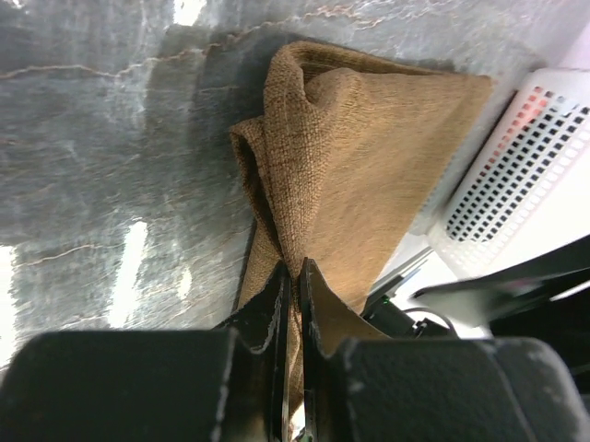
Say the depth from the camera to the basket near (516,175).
44.0 cm

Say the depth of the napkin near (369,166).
19.7 cm

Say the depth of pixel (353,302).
36.6 cm

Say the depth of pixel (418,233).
50.7 cm

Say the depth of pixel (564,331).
20.5 cm

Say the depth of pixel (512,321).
22.5 cm

